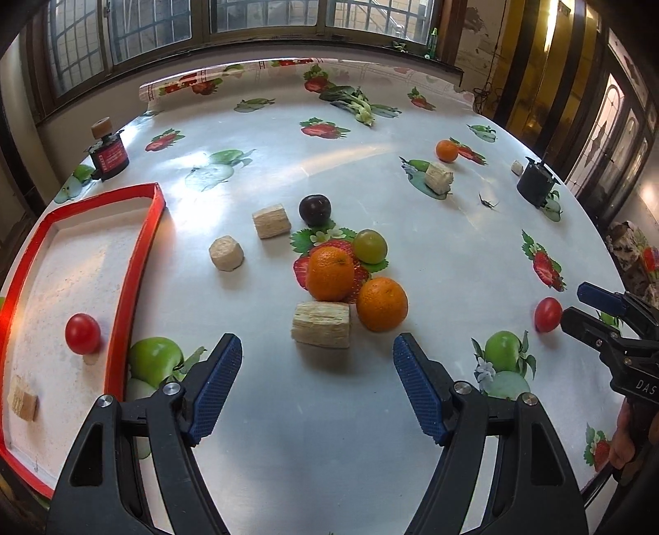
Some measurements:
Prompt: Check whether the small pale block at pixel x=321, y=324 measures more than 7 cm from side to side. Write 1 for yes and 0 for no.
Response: 0

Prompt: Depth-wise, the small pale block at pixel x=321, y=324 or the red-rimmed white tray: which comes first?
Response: the small pale block

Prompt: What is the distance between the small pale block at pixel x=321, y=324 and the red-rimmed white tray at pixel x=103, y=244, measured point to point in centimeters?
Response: 23.6 cm

